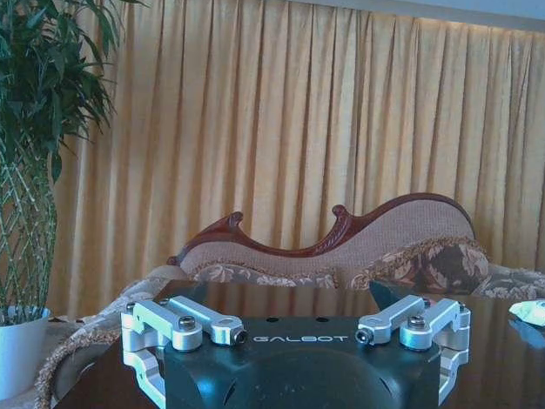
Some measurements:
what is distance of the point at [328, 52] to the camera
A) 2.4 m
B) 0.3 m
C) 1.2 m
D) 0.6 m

A)

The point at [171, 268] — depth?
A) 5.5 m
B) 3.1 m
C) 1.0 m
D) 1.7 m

D)

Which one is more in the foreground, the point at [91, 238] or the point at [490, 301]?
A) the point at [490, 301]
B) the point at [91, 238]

A)

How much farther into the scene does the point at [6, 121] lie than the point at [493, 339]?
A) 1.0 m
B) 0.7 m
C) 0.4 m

A)

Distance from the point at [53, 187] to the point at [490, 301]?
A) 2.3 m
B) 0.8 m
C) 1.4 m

A)

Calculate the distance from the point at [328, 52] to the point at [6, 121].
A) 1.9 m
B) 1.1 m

A)

